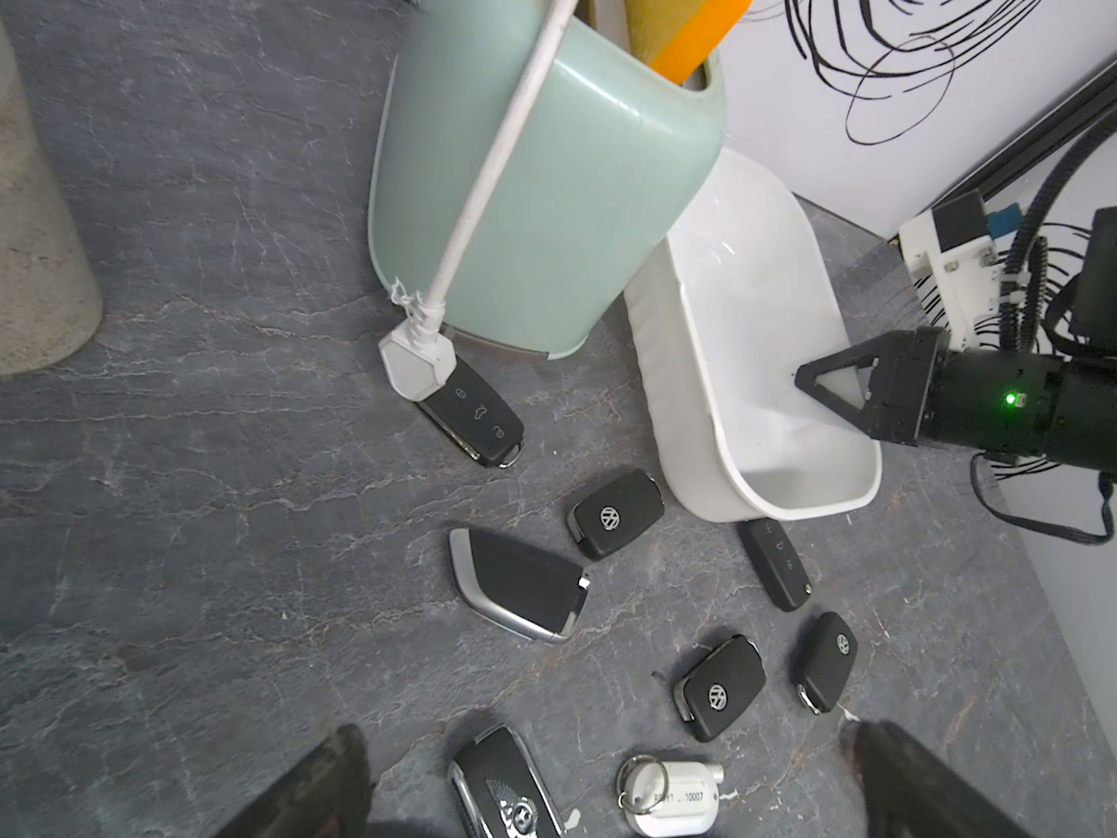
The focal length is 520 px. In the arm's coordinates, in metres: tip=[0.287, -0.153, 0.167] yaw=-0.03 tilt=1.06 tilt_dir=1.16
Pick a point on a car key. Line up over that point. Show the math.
Car key: at (466, 404)
Going straight down, the gripper lands at: (402, 743)
Error right in the image ~ 0.003 m
Error up in the image ~ 0.148 m
Image right, in the arm's axes = (cos(yaw), sin(yaw)) = (cos(-0.03), sin(-0.03)) = (1.000, -0.030)
Image up, in the arm's axes = (-sin(yaw), cos(yaw)) = (0.030, 1.000)
Move = error right * image right + error up * image up = 0.003 * (1.000, -0.030) + 0.148 * (0.030, 1.000) = (0.007, 0.148) m
Goal = tip + move = (0.287, -0.153) + (0.007, 0.148) = (0.294, -0.005) m
Length of the move = sqrt(0.007**2 + 0.148**2) = 0.148 m
Lined up already (within 0.02 m)? 0.148 >= 0.02, so no
